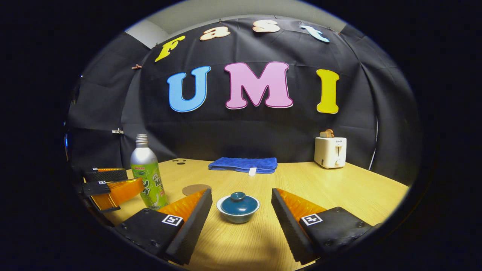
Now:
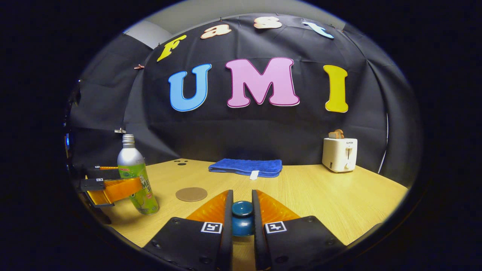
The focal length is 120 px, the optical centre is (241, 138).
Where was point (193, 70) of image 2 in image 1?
[192, 72]
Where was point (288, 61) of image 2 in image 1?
[283, 65]
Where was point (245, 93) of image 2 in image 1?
[243, 95]
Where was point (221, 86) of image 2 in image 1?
[219, 88]
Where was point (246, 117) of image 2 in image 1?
[243, 118]
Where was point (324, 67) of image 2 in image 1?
[317, 71]
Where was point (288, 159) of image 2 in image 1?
[282, 157]
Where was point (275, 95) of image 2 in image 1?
[270, 98]
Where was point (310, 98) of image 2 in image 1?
[303, 100]
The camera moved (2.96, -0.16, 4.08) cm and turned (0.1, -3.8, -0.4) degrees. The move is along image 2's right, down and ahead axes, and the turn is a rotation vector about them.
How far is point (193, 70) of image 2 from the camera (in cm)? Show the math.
Same point in image 1: (192, 72)
Lens distortion: too large to triangulate
Estimated depth ≈ 59.6 cm
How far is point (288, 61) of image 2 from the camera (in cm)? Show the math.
Same point in image 1: (283, 65)
Lens distortion: too large to triangulate
Estimated depth ≈ 47.4 cm
